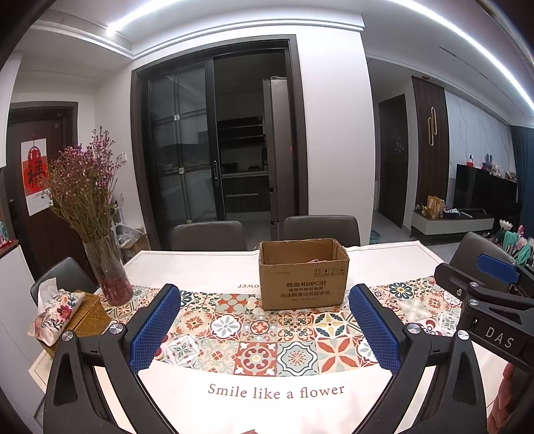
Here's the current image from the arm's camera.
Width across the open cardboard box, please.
23 cm

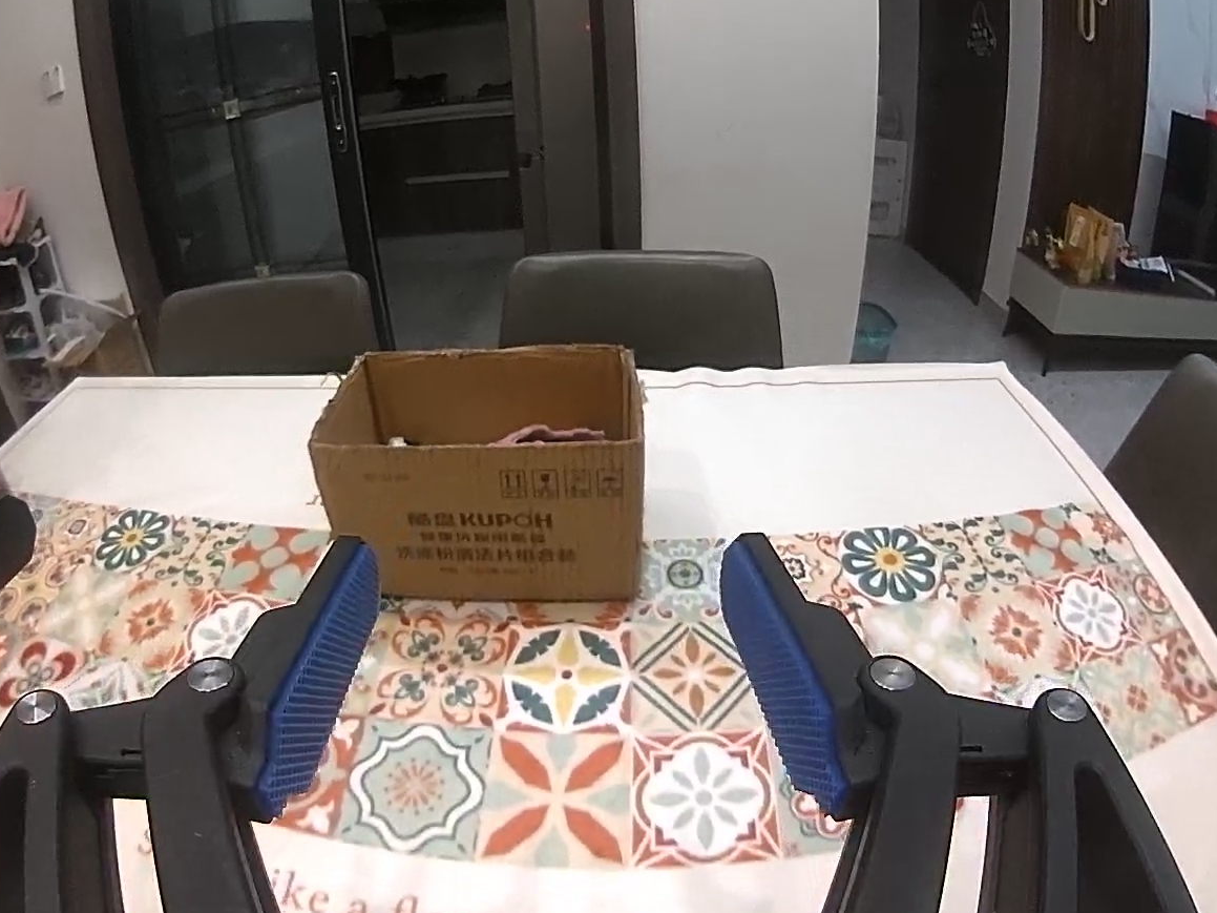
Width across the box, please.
23 cm

